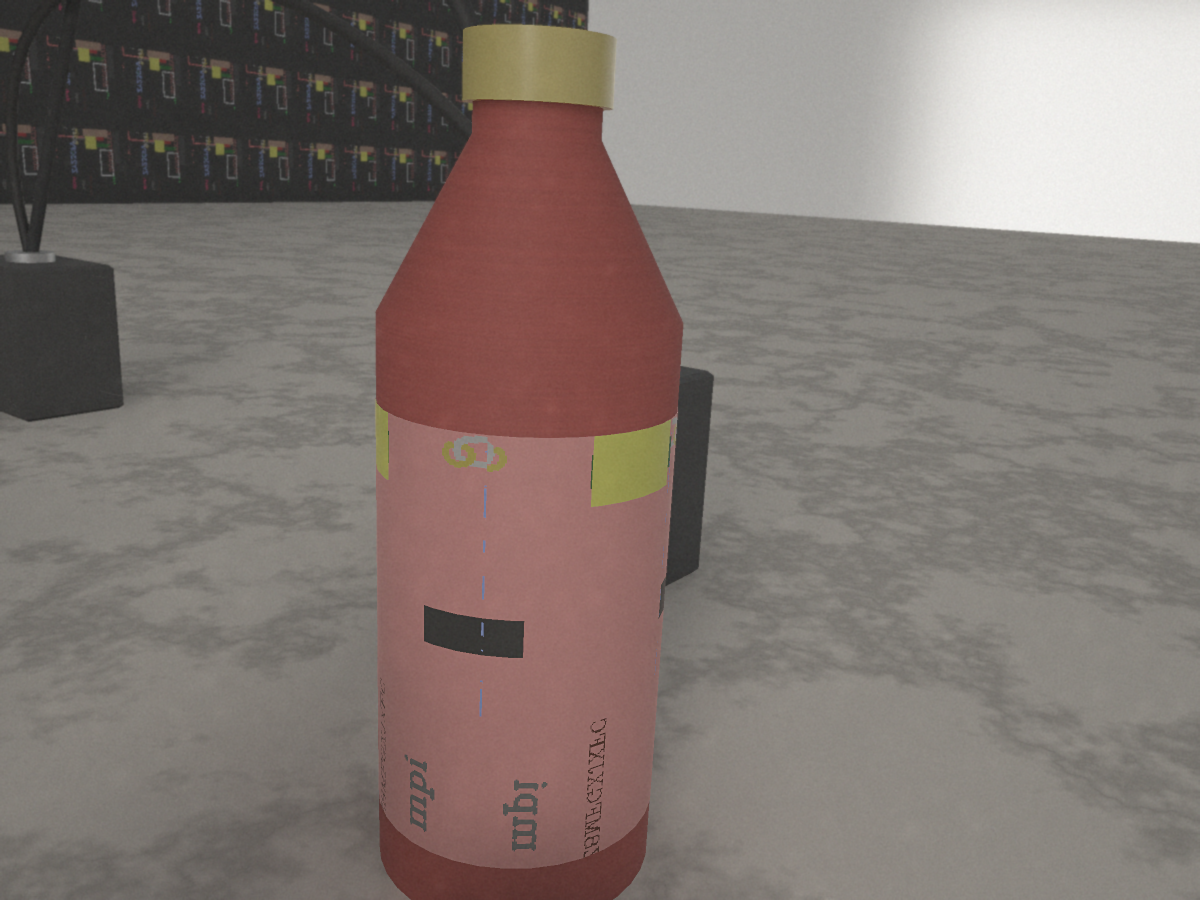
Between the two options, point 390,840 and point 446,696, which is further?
point 390,840

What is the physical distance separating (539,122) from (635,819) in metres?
0.150

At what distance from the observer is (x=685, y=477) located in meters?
0.394

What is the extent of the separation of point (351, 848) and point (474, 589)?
0.282 ft

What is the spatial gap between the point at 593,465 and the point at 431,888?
101 mm

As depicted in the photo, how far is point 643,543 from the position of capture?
208 mm

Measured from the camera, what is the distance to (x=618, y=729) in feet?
0.709

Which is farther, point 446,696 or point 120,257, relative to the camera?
point 120,257

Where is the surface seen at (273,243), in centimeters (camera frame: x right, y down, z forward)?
(-57.2, -36.2, 180.3)

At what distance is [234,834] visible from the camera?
24.4 centimetres

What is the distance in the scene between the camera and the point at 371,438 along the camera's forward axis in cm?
59.2

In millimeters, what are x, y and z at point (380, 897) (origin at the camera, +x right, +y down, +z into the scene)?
(-48, 98, 226)

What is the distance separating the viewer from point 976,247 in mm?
2769

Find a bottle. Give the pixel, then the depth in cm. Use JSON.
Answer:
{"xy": [523, 497], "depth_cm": 19.3}

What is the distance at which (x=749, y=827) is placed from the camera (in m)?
0.257

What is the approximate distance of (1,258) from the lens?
24.04 inches

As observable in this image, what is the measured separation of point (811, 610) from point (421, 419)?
233 mm
